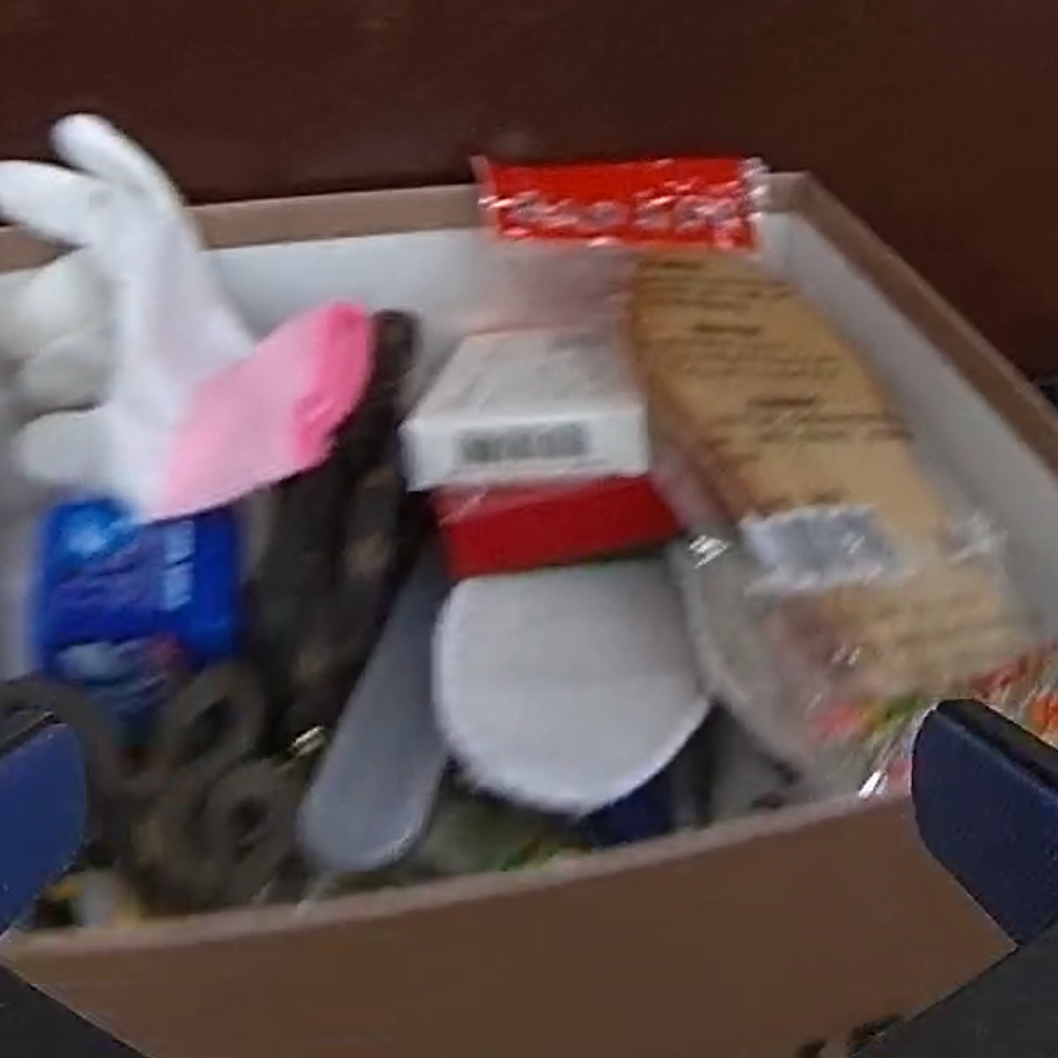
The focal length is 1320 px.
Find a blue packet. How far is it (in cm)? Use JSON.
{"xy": [136, 585], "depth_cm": 33.7}
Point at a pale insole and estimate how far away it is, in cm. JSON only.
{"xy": [564, 680], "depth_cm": 32.6}
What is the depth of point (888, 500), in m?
0.335
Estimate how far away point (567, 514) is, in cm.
35.5
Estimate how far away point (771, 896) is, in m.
0.246
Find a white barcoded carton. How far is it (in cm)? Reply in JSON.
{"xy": [541, 423], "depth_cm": 36.1}
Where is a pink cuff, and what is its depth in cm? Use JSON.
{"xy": [266, 407], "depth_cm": 35.8}
